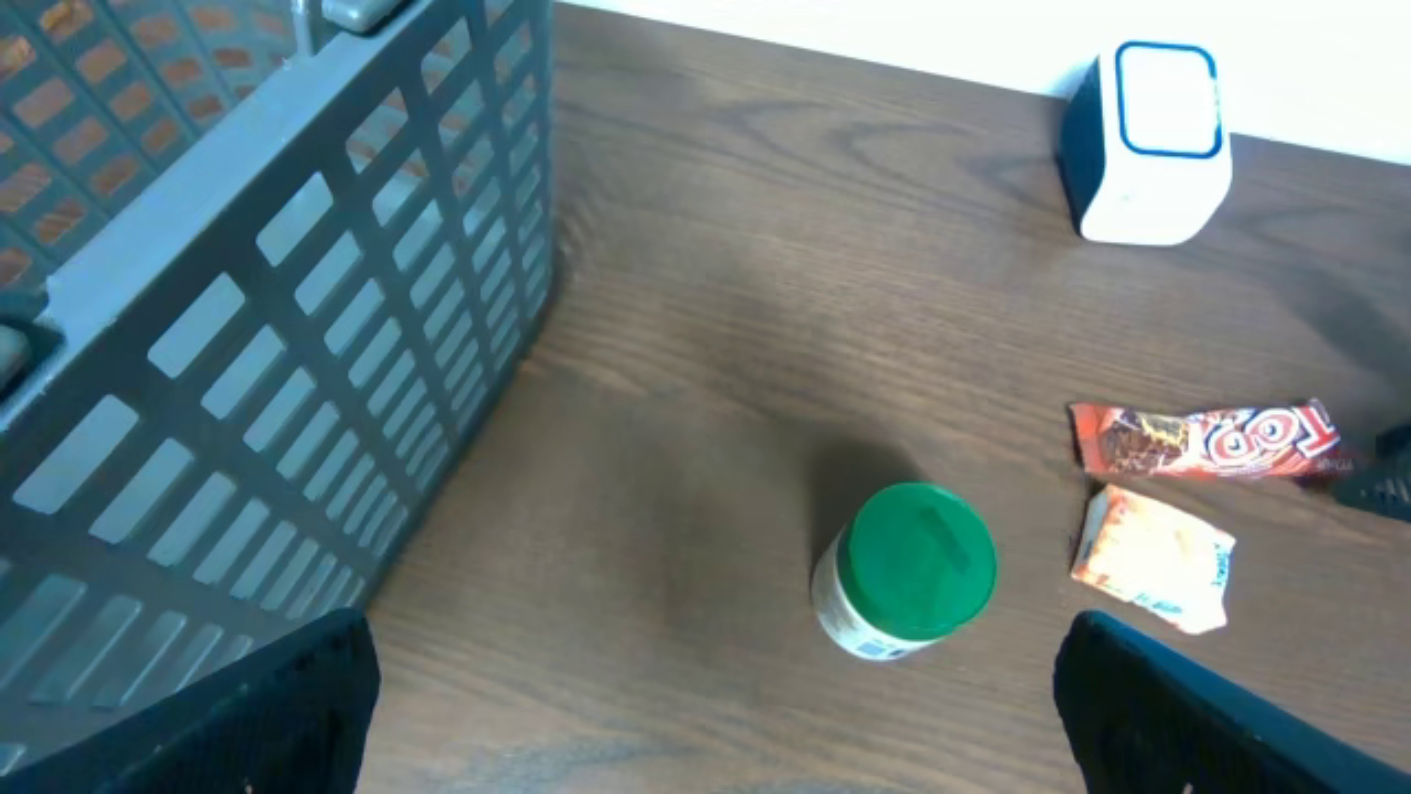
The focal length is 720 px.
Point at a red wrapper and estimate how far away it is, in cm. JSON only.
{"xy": [1237, 442], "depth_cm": 42.1}
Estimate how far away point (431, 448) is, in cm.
33.3
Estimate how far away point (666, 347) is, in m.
0.45
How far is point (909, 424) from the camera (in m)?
0.43
